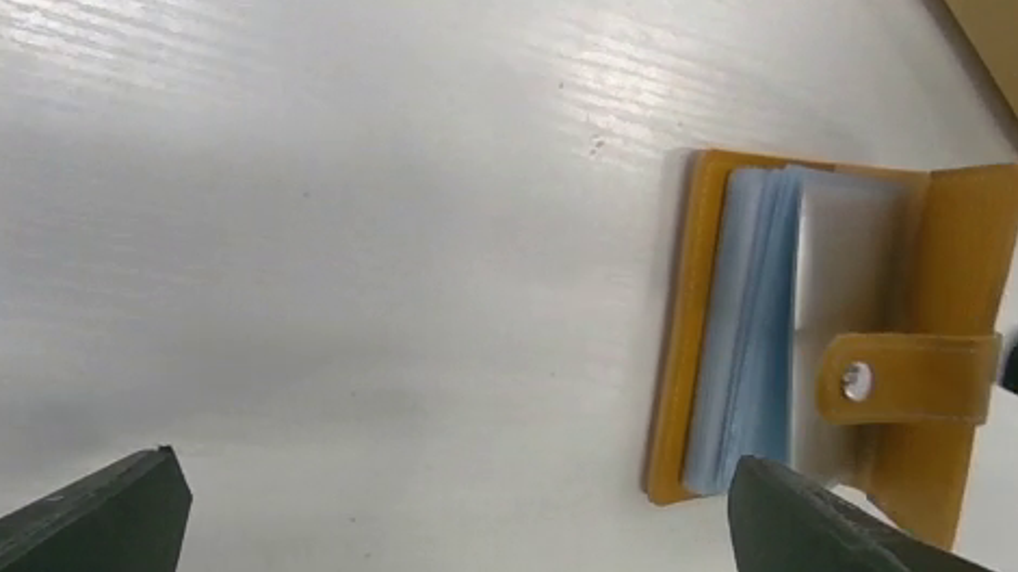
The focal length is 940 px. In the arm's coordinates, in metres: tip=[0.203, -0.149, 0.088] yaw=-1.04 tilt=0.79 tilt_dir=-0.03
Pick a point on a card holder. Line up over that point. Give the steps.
Card holder: pixel (906, 378)
Where the gripper would land: (304, 359)
Offset right in the picture ~ 0.128 m
Offset up in the picture ~ -0.005 m
Picture right, in the arm's axes = (cos(yaw), sin(yaw)) = (cos(-1.04), sin(-1.04)) = (0.506, -0.862)
Picture up, in the arm's axes = (-sin(yaw), cos(yaw)) = (0.862, 0.506)
Move = offset right * picture right + offset up * picture up = 0.128 * (0.506, -0.862) + (-0.005) * (0.862, 0.506) = (0.060, -0.113) m
Goal = tip + move = (0.203, -0.149) + (0.060, -0.113) = (0.263, -0.262) m
Distance to move = sqrt(0.060**2 + (-0.113)**2) = 0.128 m
Already lined up (within 0.02 m)? 0.128 >= 0.02, so no
